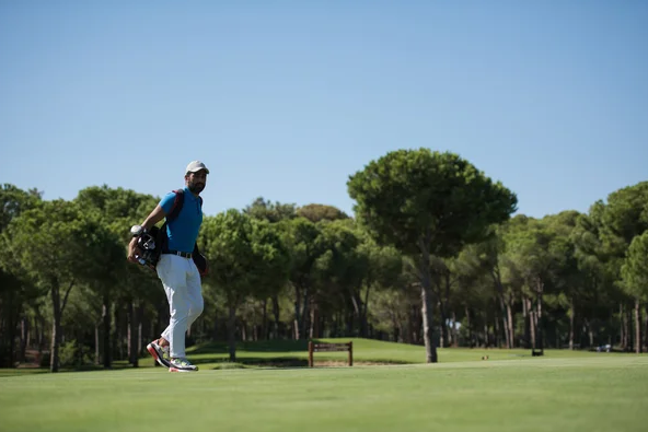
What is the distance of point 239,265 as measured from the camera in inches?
1903

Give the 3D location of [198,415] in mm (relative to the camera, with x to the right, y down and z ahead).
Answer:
(-690, 1097, 4147)

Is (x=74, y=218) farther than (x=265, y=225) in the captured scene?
No

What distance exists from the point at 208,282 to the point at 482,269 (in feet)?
108

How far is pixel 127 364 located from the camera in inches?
2068

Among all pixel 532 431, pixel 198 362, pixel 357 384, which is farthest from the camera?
pixel 198 362

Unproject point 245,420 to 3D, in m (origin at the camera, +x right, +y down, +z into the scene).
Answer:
(-0.41, 1.06, 3.90)

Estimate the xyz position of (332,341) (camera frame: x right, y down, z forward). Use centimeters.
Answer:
(66, 1015, 6071)

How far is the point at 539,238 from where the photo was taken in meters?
72.2

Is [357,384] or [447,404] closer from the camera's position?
[447,404]

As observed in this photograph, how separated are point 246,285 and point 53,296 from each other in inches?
461

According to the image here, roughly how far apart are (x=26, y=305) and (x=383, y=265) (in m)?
33.5

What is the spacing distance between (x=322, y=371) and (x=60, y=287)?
145 feet

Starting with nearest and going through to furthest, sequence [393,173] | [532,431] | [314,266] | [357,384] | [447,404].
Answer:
[532,431] < [447,404] < [357,384] < [393,173] < [314,266]

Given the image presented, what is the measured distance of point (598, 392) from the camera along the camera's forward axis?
5.41 metres

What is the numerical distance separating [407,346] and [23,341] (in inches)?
1293

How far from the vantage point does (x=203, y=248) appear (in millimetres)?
47862

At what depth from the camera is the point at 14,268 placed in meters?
43.6

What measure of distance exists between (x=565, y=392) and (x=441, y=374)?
258 centimetres

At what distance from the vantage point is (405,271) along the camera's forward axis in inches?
3076

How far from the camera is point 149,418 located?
4.02 meters

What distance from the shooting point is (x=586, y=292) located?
244 feet

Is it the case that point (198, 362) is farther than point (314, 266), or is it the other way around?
point (314, 266)
